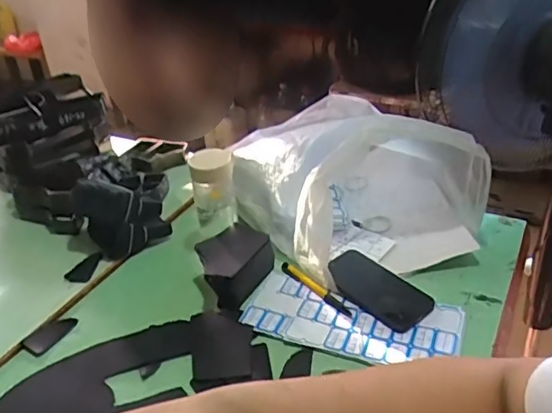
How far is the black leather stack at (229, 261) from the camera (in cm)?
75.8
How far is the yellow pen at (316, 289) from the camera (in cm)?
75.3
